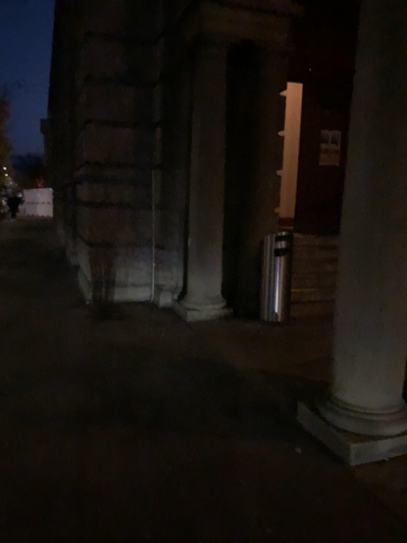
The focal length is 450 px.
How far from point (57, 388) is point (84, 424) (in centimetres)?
62

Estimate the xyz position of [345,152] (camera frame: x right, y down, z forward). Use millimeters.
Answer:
(809, -638, 2574)

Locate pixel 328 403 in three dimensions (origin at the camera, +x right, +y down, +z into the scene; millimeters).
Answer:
(757, 827, 2736)

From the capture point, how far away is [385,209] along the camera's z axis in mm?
2391

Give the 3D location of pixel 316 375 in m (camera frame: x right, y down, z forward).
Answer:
(0.92, 0.89, 3.69)

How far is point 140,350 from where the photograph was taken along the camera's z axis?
4.22 m

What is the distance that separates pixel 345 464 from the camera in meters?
2.44

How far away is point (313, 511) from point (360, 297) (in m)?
1.12

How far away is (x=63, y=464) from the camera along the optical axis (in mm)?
2404

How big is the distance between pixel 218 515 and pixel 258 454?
0.55 meters

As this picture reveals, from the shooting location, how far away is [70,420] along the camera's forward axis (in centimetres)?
288

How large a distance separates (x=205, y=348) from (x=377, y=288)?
2.16m

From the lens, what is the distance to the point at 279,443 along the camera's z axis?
265 centimetres

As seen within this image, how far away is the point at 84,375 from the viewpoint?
358 cm

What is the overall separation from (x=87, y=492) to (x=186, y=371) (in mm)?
1607

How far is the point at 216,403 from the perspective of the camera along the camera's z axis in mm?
3148

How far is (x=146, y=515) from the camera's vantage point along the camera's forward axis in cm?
204
